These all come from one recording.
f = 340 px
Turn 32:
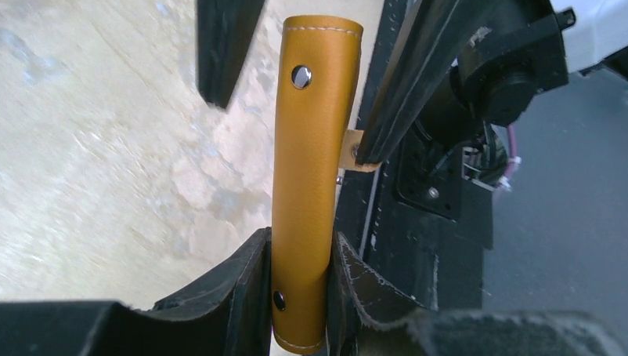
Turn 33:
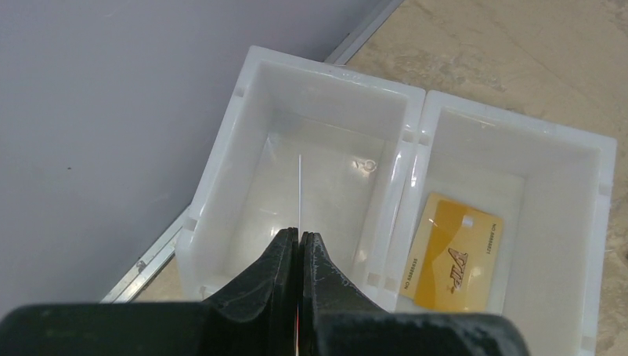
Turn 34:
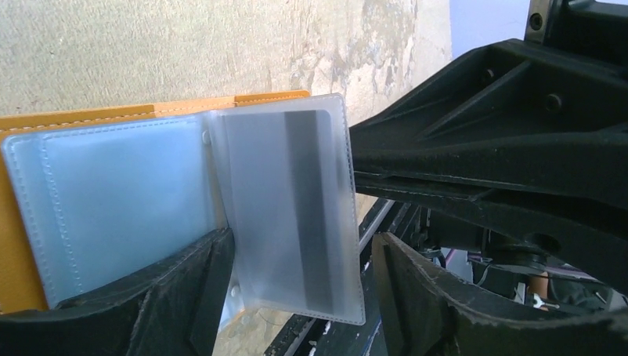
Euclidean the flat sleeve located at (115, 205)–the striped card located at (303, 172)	7 cm.
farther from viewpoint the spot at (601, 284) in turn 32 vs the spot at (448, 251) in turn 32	The spot at (601, 284) in turn 32.
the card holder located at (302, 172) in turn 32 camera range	10 cm.
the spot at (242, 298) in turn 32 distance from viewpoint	8 cm.
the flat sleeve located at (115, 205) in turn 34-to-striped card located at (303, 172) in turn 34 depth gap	3 cm.
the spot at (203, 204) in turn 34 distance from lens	13 cm.
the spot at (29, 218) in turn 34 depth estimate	9 cm.
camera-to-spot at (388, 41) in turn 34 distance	31 cm.
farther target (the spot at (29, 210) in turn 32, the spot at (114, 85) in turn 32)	The spot at (114, 85) in turn 32.
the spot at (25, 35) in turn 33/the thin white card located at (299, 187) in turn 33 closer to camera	The spot at (25, 35) in turn 33.
